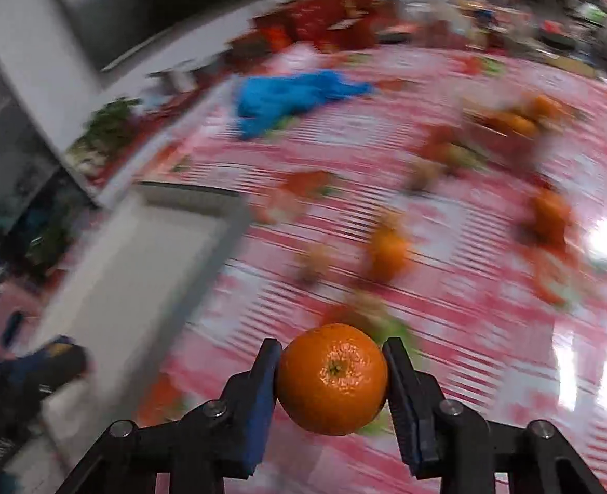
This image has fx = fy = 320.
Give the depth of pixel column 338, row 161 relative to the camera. 0.333 m
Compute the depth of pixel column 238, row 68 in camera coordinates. 1.834 m
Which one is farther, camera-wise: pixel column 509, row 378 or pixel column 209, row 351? pixel column 209, row 351
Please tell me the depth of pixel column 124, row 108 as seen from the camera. 1.461 m
